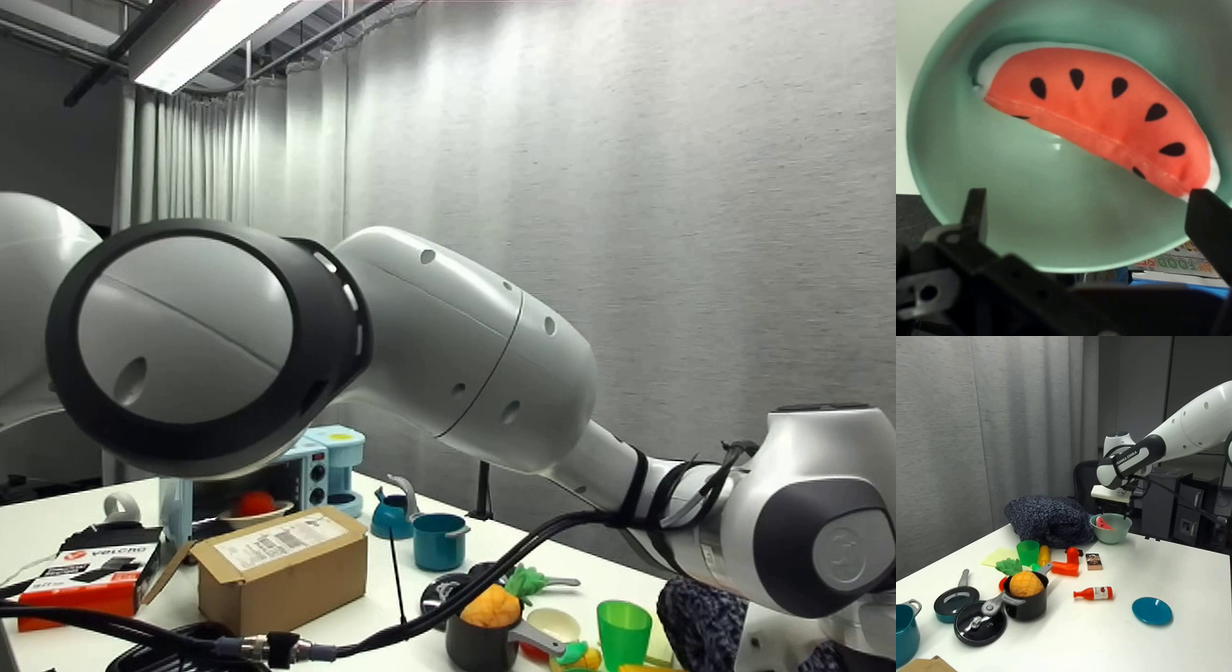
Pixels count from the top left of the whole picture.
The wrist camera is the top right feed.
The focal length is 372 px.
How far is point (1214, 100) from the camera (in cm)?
19.3
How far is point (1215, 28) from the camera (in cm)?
16.2
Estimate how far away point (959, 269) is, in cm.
10.4
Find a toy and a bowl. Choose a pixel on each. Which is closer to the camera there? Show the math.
Toy: pixel (1103, 118), depth ≈ 18.9 cm
Bowl: pixel (1017, 190), depth ≈ 22.6 cm
Comparison: 18.9 < 22.6
Closer to the camera: toy
